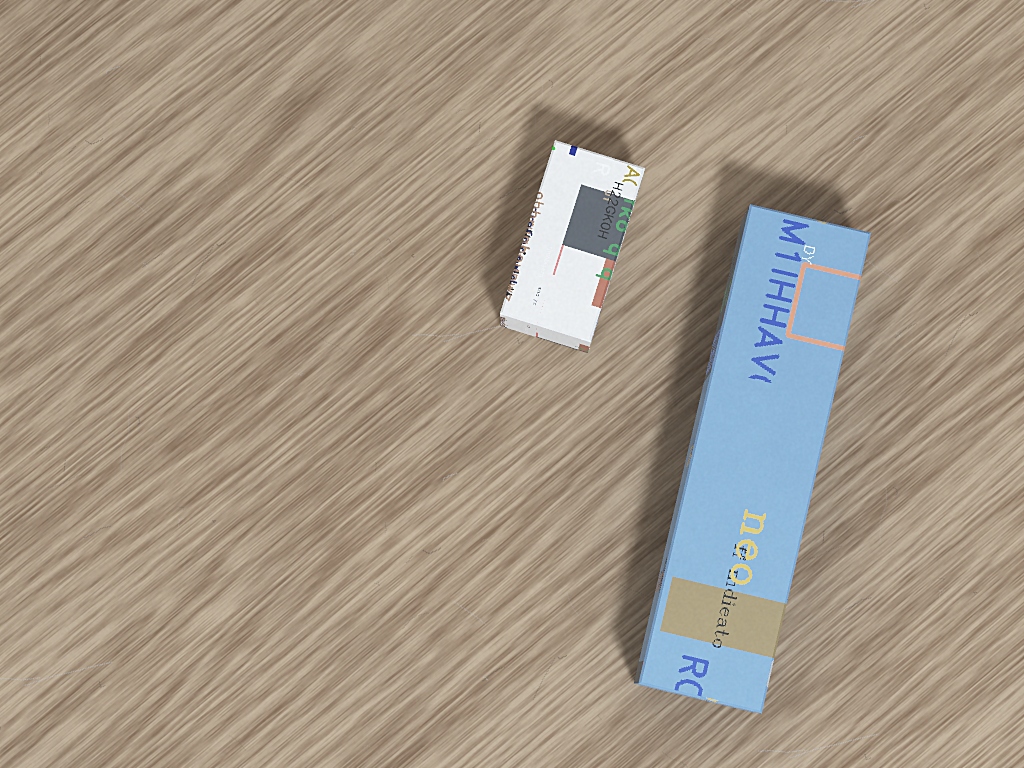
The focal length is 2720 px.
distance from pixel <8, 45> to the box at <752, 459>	0.316 metres
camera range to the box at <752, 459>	0.954 metres
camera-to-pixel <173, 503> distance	0.991 metres
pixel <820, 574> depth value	0.988 metres
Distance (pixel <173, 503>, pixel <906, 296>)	0.279 metres
